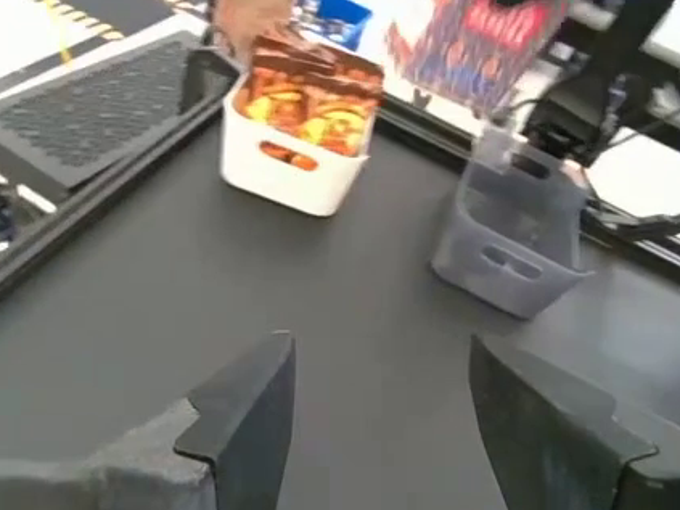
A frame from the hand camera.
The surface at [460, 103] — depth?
About 26.8 cm from the camera.
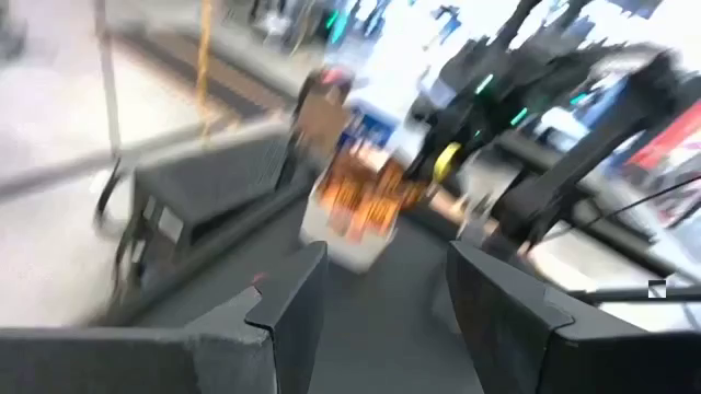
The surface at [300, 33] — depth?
About 424.0 cm from the camera.
